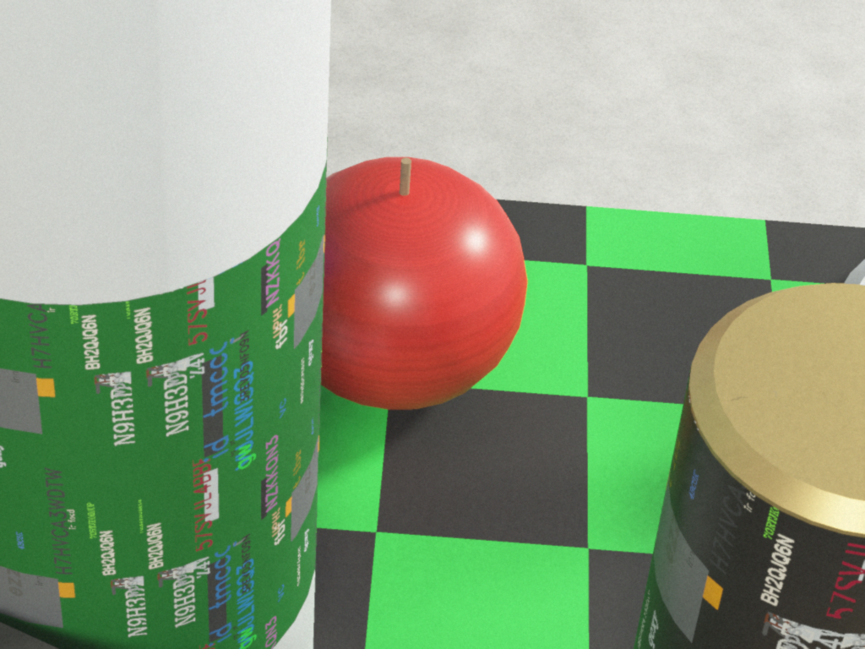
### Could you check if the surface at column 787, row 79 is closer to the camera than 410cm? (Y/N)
Y.

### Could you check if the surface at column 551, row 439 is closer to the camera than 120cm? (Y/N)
Y.

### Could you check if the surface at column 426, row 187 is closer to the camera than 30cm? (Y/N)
N.

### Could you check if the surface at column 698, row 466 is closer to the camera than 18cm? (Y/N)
N.

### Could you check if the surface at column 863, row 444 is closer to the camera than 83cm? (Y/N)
Y.

